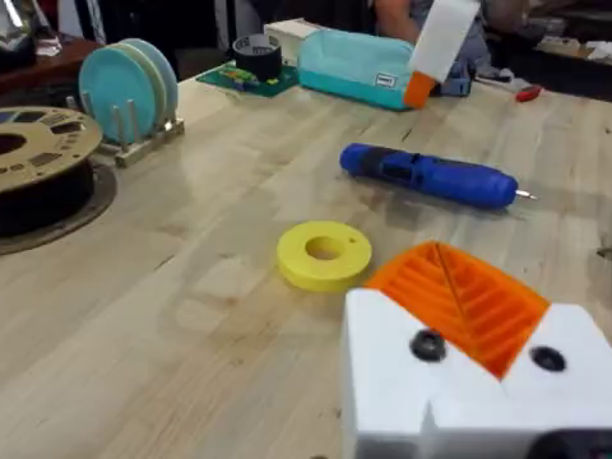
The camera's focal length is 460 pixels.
Question: Between the spot at pixel (611, 142) and the spot at pixel (223, 385), which is further from where the shot was taken?
Answer: the spot at pixel (611, 142)

Question: Are the camera and the spot at pixel (153, 158) separated by more than 300 mm? Answer yes or no.
Answer: yes

Question: I'd like the distance from the camera to the spot at pixel (233, 101). In mm, please.
Answer: 772 mm

